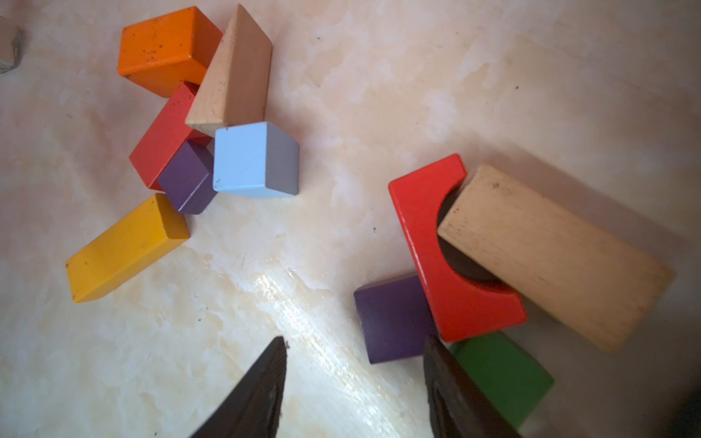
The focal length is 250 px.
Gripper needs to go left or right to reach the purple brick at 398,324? right
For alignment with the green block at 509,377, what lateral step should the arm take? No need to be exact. right: 0.06 metres
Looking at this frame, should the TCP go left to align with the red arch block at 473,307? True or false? false
